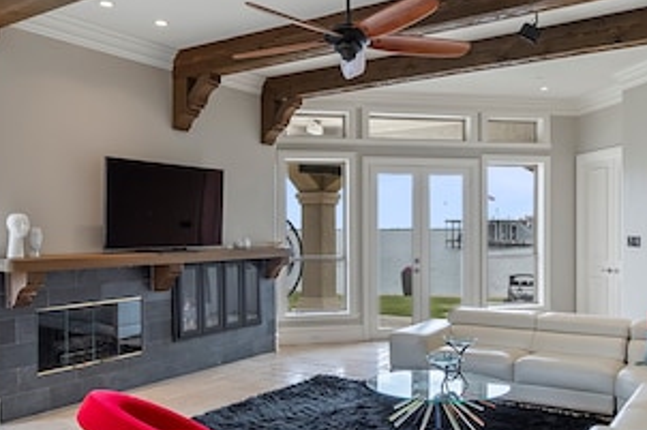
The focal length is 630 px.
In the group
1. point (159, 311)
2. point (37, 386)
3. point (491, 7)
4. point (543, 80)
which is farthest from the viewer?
point (543, 80)

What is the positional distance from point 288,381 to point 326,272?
2299 millimetres

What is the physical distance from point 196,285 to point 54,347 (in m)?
1.47

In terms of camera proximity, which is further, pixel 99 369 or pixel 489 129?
pixel 489 129

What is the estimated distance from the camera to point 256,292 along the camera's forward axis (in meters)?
6.81

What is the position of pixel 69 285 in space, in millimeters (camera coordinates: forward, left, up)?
(4993, 1956, -555)

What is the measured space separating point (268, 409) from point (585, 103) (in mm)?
5572

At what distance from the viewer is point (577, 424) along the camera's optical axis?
13.8 ft

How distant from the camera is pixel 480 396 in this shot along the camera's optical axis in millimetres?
3686

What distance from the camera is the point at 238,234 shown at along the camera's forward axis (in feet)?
22.1

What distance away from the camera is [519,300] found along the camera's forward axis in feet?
26.4

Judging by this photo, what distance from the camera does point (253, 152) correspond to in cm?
694

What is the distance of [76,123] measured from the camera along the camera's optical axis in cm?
517

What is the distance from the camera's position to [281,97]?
6825 mm

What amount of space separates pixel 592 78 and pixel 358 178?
287 cm

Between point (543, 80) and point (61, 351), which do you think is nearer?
point (61, 351)

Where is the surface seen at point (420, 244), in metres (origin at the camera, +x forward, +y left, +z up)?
(7.83, -1.24, -0.38)

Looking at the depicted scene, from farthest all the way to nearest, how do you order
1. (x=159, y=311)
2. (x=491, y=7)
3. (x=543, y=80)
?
(x=543, y=80) → (x=159, y=311) → (x=491, y=7)

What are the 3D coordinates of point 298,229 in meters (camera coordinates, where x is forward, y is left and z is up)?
(7.73, 0.28, -0.19)

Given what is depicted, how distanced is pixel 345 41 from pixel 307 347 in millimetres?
4451

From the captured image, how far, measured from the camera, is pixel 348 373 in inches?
235

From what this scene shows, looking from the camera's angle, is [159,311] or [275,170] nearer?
[159,311]

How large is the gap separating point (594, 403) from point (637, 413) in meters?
1.24
